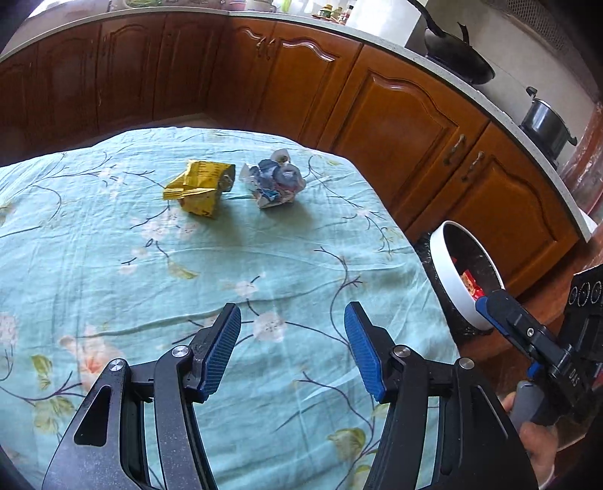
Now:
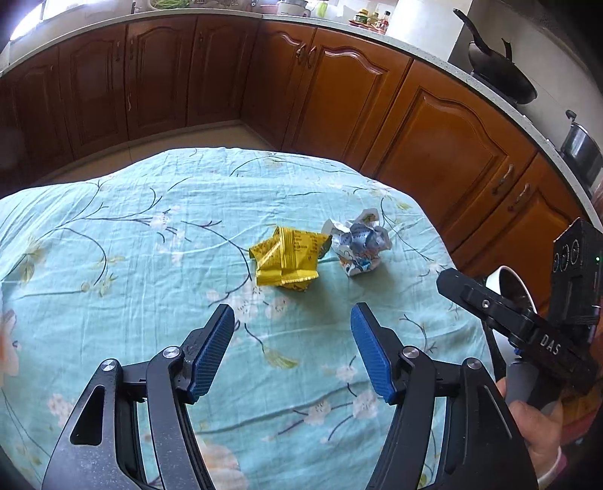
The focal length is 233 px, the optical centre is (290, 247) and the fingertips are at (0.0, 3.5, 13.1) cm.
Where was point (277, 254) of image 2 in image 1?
[182, 177]
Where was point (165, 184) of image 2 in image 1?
[115, 148]
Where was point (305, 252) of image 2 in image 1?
[206, 175]
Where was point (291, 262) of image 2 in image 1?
[192, 182]
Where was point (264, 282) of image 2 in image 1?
[168, 197]
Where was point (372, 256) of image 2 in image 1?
[283, 191]
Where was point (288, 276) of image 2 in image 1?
[188, 191]
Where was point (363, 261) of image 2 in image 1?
[270, 192]
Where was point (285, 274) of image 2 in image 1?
[186, 190]
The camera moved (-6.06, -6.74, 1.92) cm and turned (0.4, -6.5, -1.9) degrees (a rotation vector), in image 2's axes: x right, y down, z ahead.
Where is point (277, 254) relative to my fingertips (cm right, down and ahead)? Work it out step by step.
In image 1: (182, 177)
Lens distortion: too large to triangulate
Depth ≈ 17.0 cm
Right of the camera = (x - centre x) * depth / focal length = (277 - 290) * 17.0 / 233 = -0.9 cm
Down from the camera = (y - centre y) * depth / focal length = (254 - 247) * 17.0 / 233 = 0.5 cm
From the fingertips = (right, down, depth) - fingertips = (-0.9, 0.5, 17.0) - (0.0, 3.5, 13.1) = (-0.9, -3.0, 3.9) cm
Between the fingers? no
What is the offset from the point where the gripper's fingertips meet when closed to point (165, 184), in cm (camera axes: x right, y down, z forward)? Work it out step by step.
In image 1: (115, 148)
Lens distortion: too large to triangulate
Depth ≈ 24.1 cm
Right of the camera ≈ -14.8 cm
Down from the camera ≈ -7.5 cm
From the fingertips = (right, down, depth) - fingertips = (-14.8, -7.5, 24.1) - (0.0, 3.5, 13.1) = (-14.8, -11.0, 11.0) cm
Between the fingers? no
